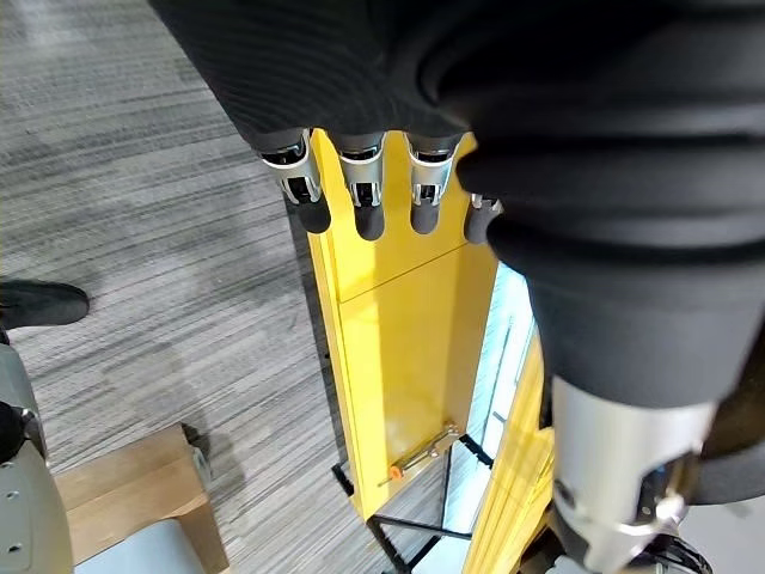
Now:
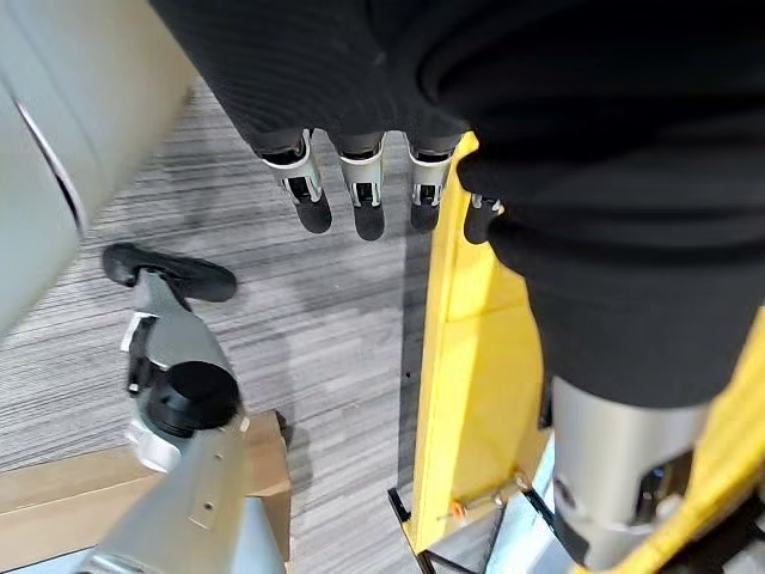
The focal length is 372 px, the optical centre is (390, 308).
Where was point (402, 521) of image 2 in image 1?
[349, 494]
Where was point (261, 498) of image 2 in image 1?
[175, 518]
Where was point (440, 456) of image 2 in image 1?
[367, 429]
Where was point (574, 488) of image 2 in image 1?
on the gripper
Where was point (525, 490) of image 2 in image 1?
[460, 438]
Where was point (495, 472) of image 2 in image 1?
[429, 428]
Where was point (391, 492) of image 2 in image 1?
[335, 468]
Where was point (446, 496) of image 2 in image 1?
[383, 462]
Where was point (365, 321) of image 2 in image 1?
[263, 312]
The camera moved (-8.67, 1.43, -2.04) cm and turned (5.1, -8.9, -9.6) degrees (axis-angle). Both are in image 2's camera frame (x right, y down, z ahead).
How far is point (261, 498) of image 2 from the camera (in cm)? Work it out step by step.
Match in image 1: (175, 518)
Lens distortion: small
Without the rotation = (175, 518) rotated by (-5.1, 8.9, 9.6) degrees = (205, 511)
Shift in x = 205 - 261 = -56 px
Pixels from centre = 205 - 390 = -185 px
Depth = (focal length * move right - pixels from centre * move ahead) / shift = (372 * (-8.67) - (-185) * (-2.04)) / (-56) = (-3225.24 - 377.4) / (-56) = -3602.64 / (-56) = 64.3 cm
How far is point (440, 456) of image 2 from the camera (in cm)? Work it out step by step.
Match in image 1: (367, 429)
Lens distortion: small
Without the rotation = (367, 429) rotated by (-5.1, 8.9, 9.6) degrees = (401, 466)
Shift in x = 401 - 440 = -39 px
Pixels from centre = 401 - 390 = 11 px
Depth = (focal length * move right - pixels from centre * move ahead) / shift = (372 * (-8.67) - 11 * (-2.04)) / (-39) = (-3225.24 - (-22.44)) / (-39) = -3202.8 / (-39) = 82.1 cm
